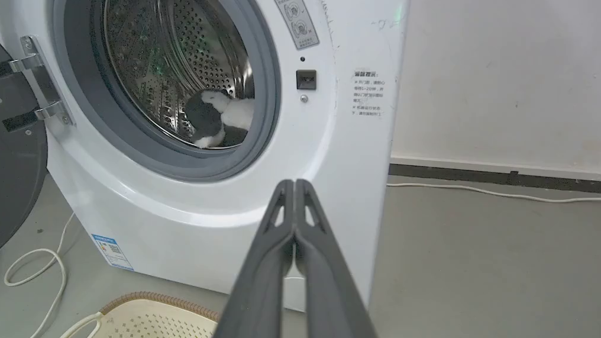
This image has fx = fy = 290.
**Measure the surface at (x=155, y=86) to the surface at (x=51, y=263), straight line. In centimetres, please. Number only.**
59.8

**Check whether the distance from the camera to the surface at (x=5, y=80) exceeds 86 centimetres. Write 1 for yes and 0 for no.**
0

**Estimate the distance that separates the surface at (x=5, y=80) and the surface at (x=516, y=263). In centimetres, please. Number only.**
100.4

**What's the distance from my viewpoint to the surface at (x=516, y=263) (centimetres)? Number only.**
65.9

**I need to know which is nearer the camera, the surface at (x=190, y=229) or the surface at (x=51, y=263).**
surface at (x=190, y=229)

**Estimate depth: the surface at (x=155, y=86). In centimetres, please. Number only.**
55.6

